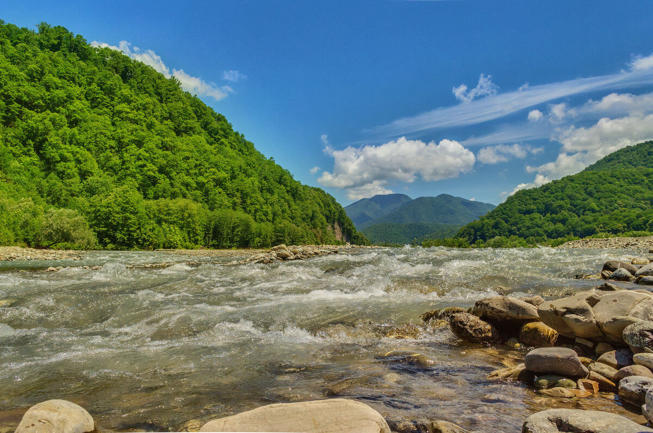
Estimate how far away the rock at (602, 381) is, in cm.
379.3
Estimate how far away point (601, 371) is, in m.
4.012
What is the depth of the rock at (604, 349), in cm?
486.3
